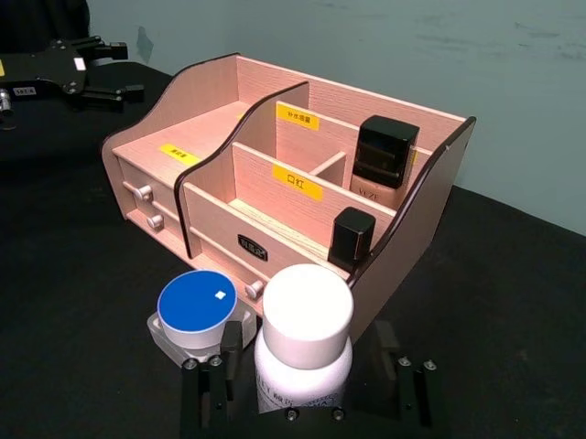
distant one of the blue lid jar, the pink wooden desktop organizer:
pink wooden desktop organizer
